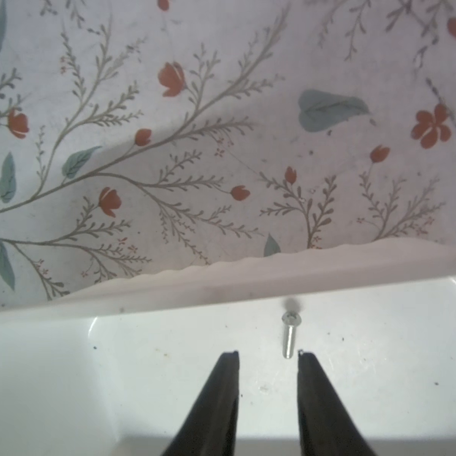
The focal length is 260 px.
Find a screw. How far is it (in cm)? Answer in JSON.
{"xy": [291, 319], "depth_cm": 13.4}
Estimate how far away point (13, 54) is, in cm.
14.9
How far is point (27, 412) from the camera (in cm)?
13.1
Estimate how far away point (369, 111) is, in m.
0.116
